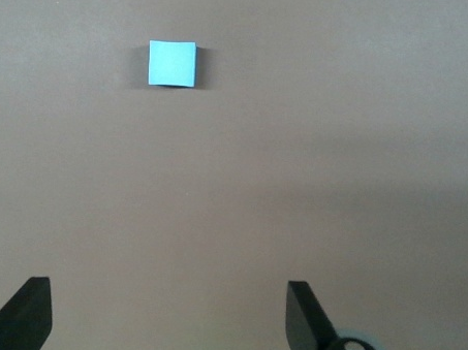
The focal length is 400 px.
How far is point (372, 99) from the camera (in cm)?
60.4
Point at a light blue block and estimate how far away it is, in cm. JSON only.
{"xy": [172, 59], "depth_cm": 54.4}
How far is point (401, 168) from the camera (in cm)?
62.0
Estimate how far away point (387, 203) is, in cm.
63.0
